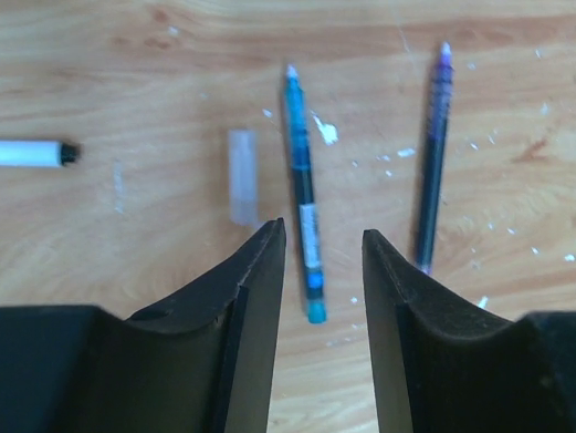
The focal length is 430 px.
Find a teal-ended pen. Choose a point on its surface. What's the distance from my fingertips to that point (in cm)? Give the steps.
Where the fingertips would meet: pixel (321, 235), depth ≈ 14.9 cm
Teal-ended pen: pixel (301, 166), depth ≈ 19.6 cm
Forward = object depth − fingertip depth = 19.6 − 14.9 = 4.7 cm
Right of the fingertips ≈ -1.0 cm
Down from the fingertips ≈ -2.5 cm
Distance = √(forward² + right² + down²) = √(4.7² + (-1.0)² + (-2.5)²) = 5.4 cm
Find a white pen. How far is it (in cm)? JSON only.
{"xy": [28, 154], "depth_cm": 16.4}
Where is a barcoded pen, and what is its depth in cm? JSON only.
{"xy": [436, 133], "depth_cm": 20.7}
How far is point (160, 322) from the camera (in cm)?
6.6
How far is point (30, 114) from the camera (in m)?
0.168
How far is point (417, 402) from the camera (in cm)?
6.1
